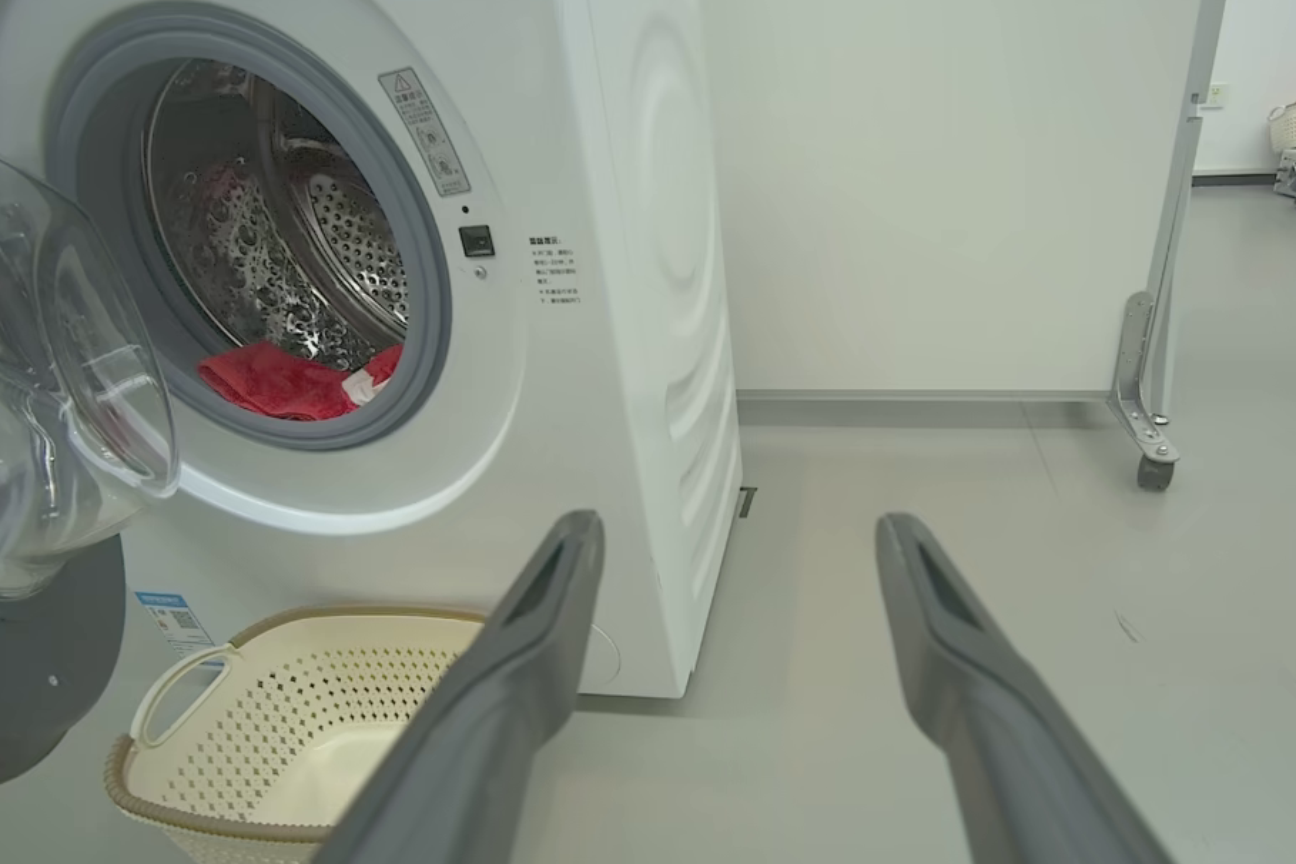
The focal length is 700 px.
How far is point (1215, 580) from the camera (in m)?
0.799
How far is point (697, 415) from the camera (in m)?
0.730
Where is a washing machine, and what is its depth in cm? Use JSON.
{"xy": [374, 146], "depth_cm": 44.8}
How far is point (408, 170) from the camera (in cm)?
45.8
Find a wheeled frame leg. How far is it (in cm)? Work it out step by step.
Location: (1141, 421)
Edges: (1125, 306), (1152, 490)
Span in the image = √((1152 − 1125)² + (490 − 306)²) = 186 px
Actual span ≈ 26.2 cm
Distance = focal length × actual span / span in the image = 700 × 26.2 / 186 = 98.6 cm
